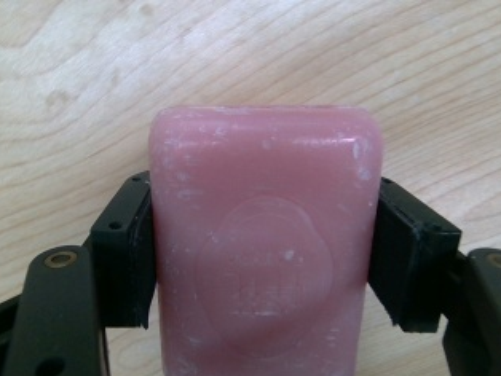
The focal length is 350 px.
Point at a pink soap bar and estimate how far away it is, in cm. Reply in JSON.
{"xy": [265, 171], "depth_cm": 6.9}
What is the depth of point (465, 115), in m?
0.120
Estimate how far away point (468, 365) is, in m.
0.063
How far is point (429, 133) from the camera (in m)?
0.121
